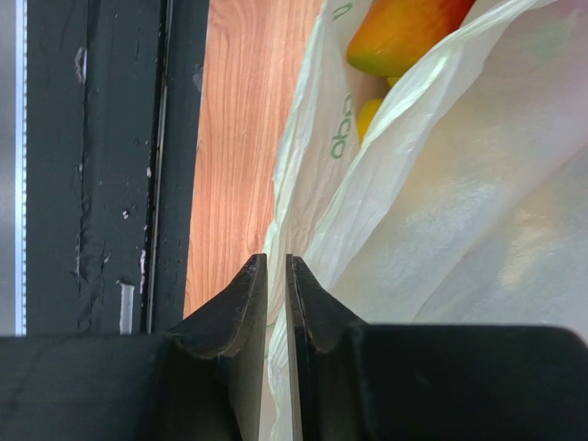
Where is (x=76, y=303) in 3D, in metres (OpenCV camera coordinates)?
(-0.201, 0.077, 0.355)

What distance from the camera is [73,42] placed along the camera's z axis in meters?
0.317

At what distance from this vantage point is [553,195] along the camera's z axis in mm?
266

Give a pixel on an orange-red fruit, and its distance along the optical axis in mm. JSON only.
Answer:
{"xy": [404, 32], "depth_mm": 229}

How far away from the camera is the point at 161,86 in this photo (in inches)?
12.84

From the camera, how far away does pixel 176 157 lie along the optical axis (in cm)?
33.5

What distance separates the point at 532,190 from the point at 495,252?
4.6 centimetres

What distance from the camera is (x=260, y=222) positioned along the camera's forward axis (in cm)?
32.8

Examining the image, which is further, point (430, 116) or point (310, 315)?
point (430, 116)

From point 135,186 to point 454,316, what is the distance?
27.1 cm

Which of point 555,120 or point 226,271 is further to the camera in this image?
point 226,271

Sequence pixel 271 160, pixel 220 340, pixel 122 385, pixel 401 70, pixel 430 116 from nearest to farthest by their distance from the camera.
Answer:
1. pixel 122 385
2. pixel 220 340
3. pixel 430 116
4. pixel 401 70
5. pixel 271 160

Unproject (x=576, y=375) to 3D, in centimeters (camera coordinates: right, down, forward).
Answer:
(2.3, 1.3, 3.3)

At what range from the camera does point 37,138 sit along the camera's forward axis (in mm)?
333

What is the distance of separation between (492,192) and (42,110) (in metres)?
0.361

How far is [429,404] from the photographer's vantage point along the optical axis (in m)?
0.031

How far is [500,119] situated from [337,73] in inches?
4.83

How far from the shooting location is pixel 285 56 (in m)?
0.305
